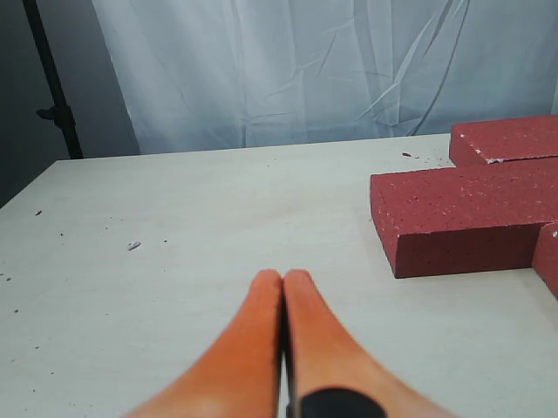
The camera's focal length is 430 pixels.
From where the picture was taken, the point at 70,56 is about 73 cm away.
Comparing the dark stand at 52,87 and the brick at 463,218, the smaller distance from the camera belongs to the brick.
Of the point at 248,122 and the point at 269,182, the shallower in depth is the point at 269,182.
The point at 135,84 lies at roughly 74 cm from the camera.
The estimated depth of the point at 412,294 from the camera is 38 cm.
